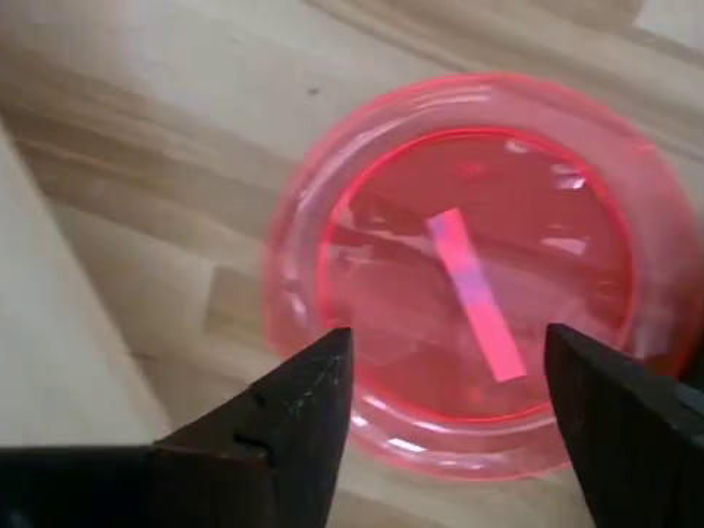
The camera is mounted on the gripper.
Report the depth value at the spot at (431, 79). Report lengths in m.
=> Around 0.160 m
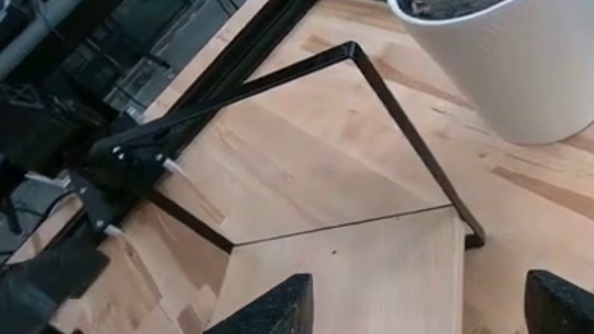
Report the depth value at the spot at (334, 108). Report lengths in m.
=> Around 0.524 m
